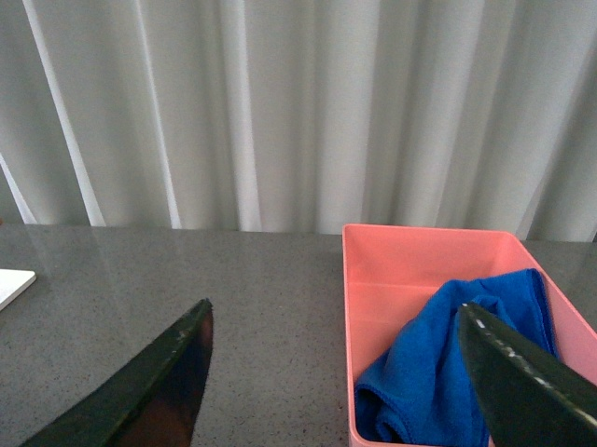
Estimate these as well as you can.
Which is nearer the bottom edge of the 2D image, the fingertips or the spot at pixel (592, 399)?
the spot at pixel (592, 399)
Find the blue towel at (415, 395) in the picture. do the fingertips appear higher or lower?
higher
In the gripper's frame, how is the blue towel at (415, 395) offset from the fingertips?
4.0 inches to the right, then 9.6 inches down, then 5.8 inches forward
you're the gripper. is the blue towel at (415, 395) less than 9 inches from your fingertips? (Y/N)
N
